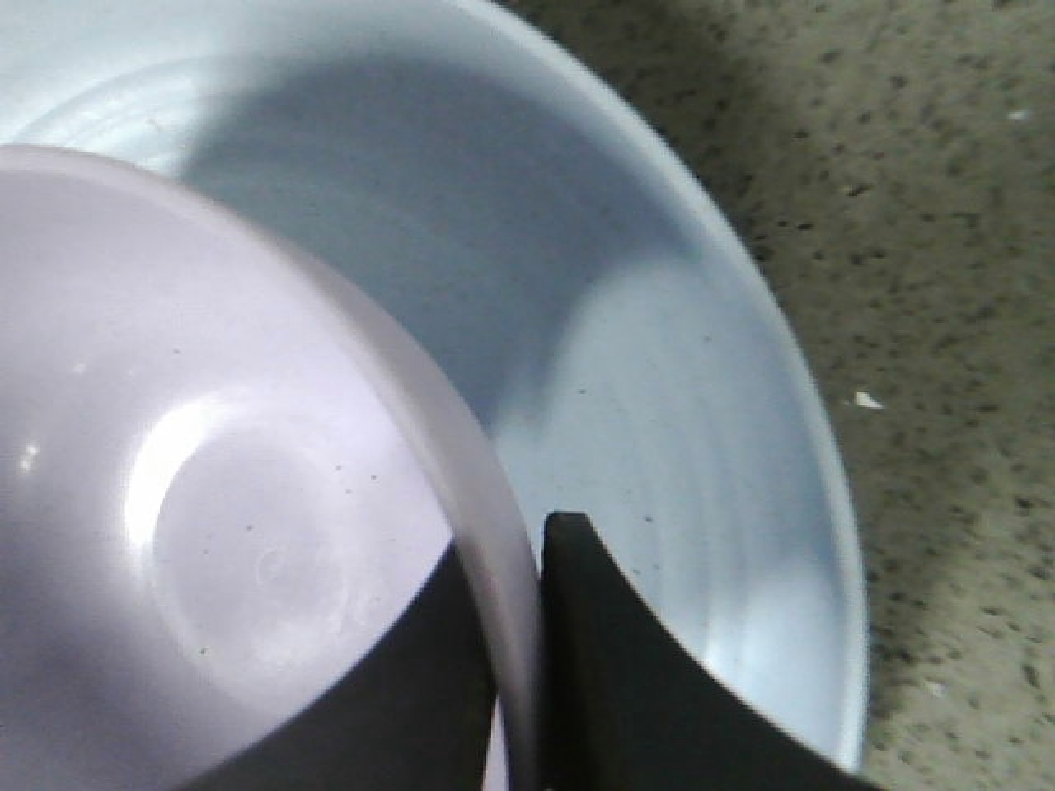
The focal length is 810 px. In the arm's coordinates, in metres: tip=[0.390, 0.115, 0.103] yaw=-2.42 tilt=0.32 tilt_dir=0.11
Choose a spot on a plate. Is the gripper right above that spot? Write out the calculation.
Plate: pixel (419, 140)
Going straight down, the gripper lands at: (569, 507)
Gap right in the image ≈ -0.030 m
Gap up in the image ≈ 0.065 m
Image right, in the arm's axes = (cos(yaw), sin(yaw)) = (cos(-2.42), sin(-2.42)) = (-0.751, -0.661)
Image up, in the arm's axes = (-sin(yaw), cos(yaw)) = (0.661, -0.751)
Move = gap right × image right + gap up × image up = -0.030 × (-0.751, -0.661) + 0.065 × (0.661, -0.751) = (0.065, -0.029) m
Target = tip + move = (0.390, 0.115) + (0.065, -0.029) = (0.455, 0.086) m
Length of the move = √(0.065² + (-0.029)²) = 0.071 m
Lined up (within 0.02 m)? 0.071 ≥ 0.02, so no
